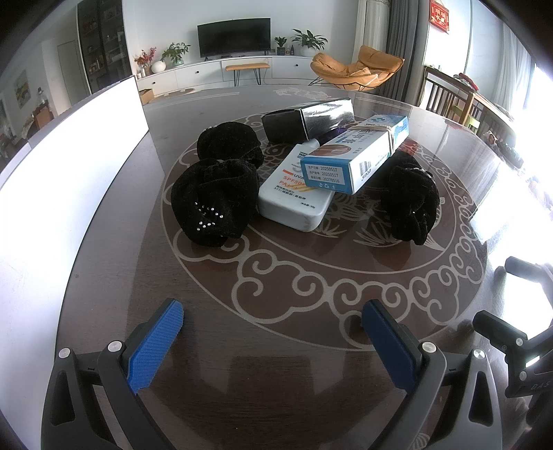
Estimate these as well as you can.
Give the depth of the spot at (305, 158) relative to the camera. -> 0.125 m
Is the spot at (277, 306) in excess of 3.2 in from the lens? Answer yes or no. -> yes
